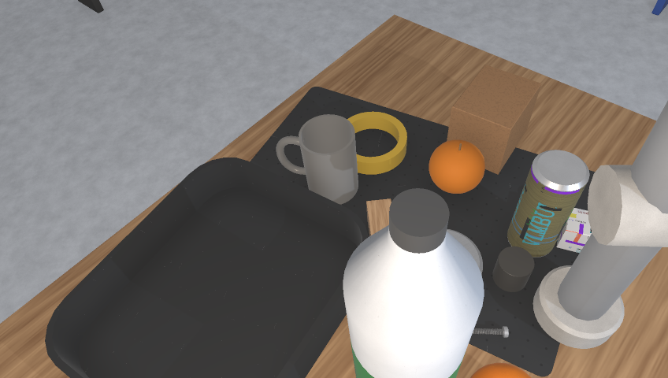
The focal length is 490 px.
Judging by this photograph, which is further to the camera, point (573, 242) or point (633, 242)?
point (573, 242)

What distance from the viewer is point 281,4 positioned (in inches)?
102.24

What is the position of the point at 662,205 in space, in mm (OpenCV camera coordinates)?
(226, 11, 338)

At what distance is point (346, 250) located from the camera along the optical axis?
0.593 meters

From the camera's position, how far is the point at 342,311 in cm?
52.7

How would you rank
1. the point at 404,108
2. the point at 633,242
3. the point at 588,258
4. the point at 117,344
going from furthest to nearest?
the point at 404,108
the point at 117,344
the point at 588,258
the point at 633,242

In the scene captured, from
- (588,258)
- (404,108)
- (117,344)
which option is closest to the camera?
(588,258)

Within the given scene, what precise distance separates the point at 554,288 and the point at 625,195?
0.627 feet

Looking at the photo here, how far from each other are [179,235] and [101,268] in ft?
0.350

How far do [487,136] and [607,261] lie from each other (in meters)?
0.243

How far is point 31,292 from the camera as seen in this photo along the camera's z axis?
1.649m

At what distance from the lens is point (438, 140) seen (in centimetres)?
69.3

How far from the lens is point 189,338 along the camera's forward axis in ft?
1.775

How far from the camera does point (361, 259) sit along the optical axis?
29.8 centimetres

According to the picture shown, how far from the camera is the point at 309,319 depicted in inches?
21.37

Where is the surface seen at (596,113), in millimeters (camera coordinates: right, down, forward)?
(375, -109, 701)

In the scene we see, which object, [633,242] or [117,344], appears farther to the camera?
[117,344]

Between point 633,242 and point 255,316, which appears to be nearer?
point 633,242

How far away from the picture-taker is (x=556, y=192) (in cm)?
47.0

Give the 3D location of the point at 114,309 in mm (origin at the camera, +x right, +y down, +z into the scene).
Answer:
(-255, 140, 570)

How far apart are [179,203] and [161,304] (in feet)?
0.407

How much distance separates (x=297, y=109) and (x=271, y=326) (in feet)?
1.140

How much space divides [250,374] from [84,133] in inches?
75.75
